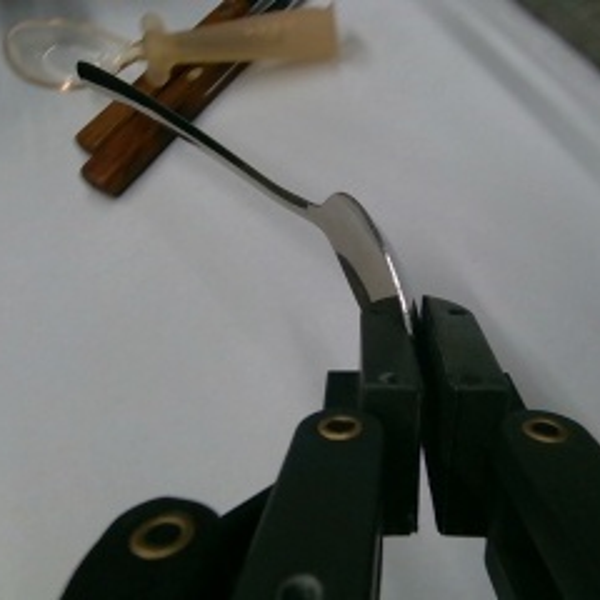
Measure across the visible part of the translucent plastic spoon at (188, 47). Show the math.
True span ≈ 12.6 cm
Endpoints: (6, 56), (335, 41)
Span in pixels = √((335 − 6)² + (56 − 41)²) = 329 px
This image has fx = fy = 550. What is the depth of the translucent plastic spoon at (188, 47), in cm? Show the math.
Depth = focal length × true span / span in pixels = 550 × 12.6 / 329 = 21.1 cm
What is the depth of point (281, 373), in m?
0.156
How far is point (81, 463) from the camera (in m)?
0.155
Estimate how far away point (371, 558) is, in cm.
5.0
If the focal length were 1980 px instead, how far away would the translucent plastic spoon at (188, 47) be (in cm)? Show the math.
Depth = focal length × true span / span in pixels = 1980 × 12.6 / 329 = 75.8 cm
